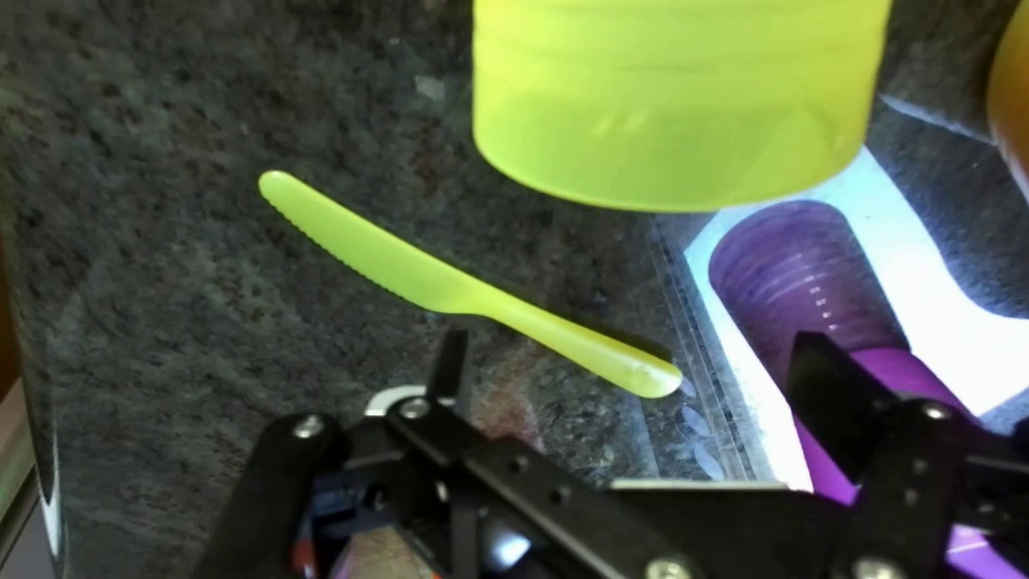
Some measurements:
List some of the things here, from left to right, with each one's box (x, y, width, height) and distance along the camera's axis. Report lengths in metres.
- yellow plastic knife: [259, 170, 424, 228]; 0.195 m
- purple marker: [709, 201, 313, 378]; 0.208 m

